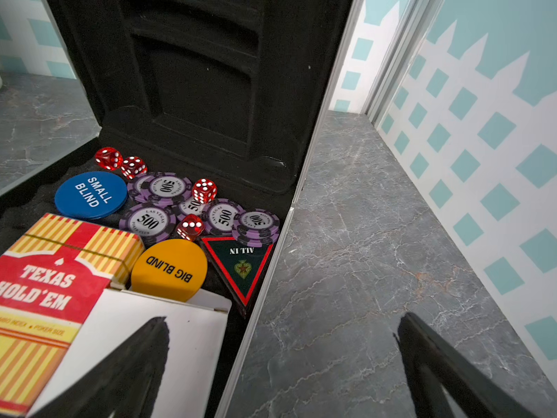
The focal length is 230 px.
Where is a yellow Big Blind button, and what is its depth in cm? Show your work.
Pixel: (171, 267)
Edge pixels: (137, 261), (205, 275)
Size in pixels = sqrt((205 - 137)^2 + (275 - 261)^2) = 69 px
True size: about 4.8 cm
Distance from the camera = focal length * true size / size in pixels = 230 * 4.8 / 69 = 16.0 cm
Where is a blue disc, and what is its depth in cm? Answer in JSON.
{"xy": [92, 195], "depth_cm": 19.4}
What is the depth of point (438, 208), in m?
0.35
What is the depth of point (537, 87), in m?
0.24
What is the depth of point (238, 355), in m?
0.14
